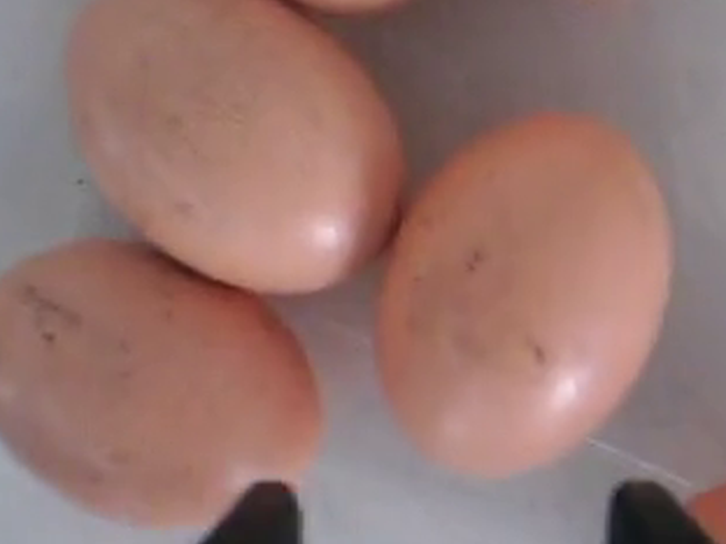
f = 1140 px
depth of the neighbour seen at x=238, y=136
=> The depth is 16.4 centimetres.
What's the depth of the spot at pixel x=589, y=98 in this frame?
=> That's 19.6 centimetres.
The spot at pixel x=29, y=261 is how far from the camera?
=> Somewhere near 18.5 centimetres.
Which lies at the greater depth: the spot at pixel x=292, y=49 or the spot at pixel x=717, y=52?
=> That would be the spot at pixel x=717, y=52.
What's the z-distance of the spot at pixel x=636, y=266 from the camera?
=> The depth is 15.9 centimetres.
